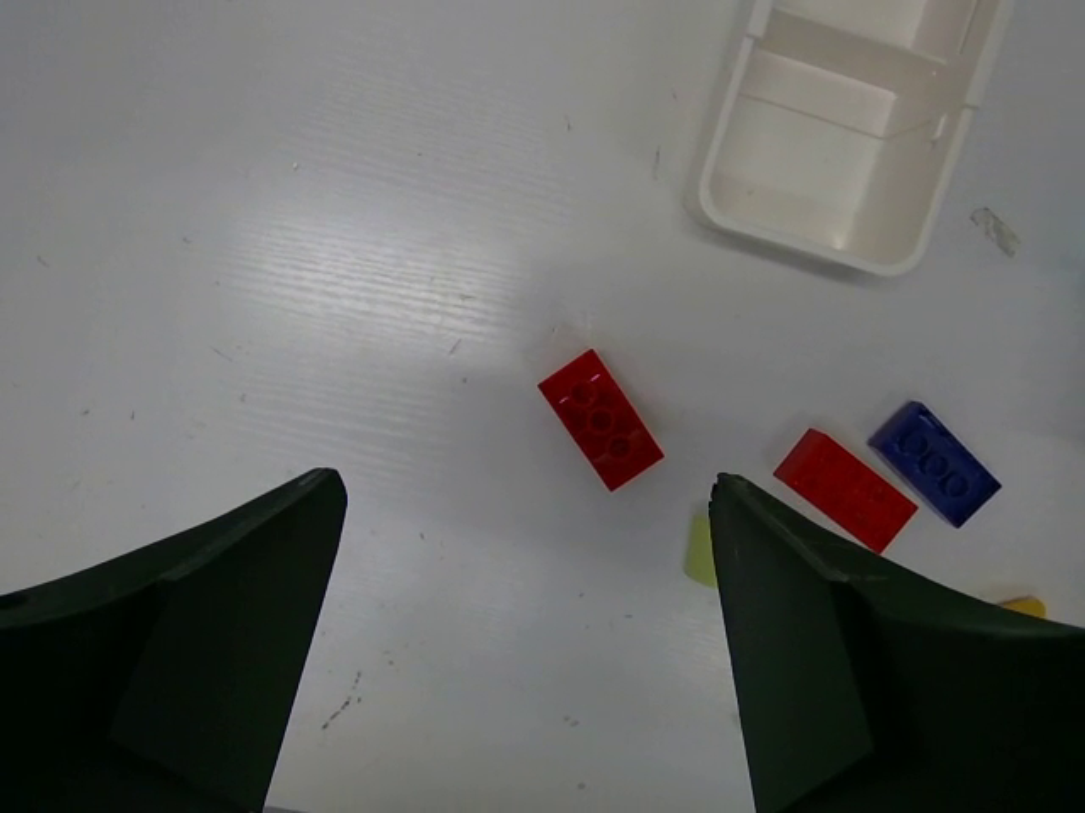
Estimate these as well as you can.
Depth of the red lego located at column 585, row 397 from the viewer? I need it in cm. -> 32
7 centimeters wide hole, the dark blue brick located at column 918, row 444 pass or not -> Yes
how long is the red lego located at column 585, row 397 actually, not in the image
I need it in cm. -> 6
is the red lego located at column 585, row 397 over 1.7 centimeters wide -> Yes
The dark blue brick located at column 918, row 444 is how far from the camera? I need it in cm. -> 34
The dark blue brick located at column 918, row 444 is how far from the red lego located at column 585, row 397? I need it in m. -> 0.17
